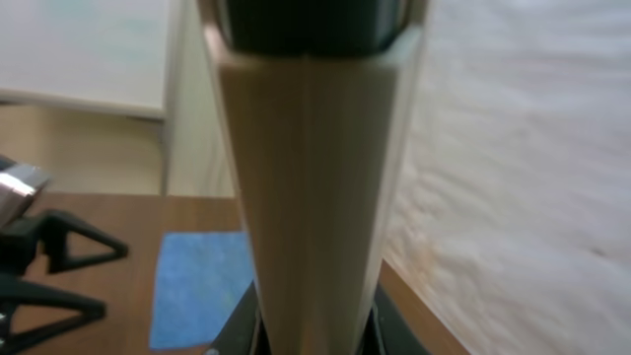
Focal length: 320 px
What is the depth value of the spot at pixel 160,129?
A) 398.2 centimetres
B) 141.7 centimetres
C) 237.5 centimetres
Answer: B
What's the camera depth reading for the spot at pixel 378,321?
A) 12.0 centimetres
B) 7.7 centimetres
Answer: B
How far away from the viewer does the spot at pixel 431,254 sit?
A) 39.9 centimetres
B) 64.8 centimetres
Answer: B
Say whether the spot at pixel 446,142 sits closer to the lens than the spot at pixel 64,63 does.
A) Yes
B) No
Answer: A
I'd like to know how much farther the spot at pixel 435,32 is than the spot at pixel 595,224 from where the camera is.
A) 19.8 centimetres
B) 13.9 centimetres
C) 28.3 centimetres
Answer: C
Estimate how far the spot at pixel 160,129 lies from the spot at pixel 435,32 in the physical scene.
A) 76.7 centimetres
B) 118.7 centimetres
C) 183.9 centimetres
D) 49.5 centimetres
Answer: B
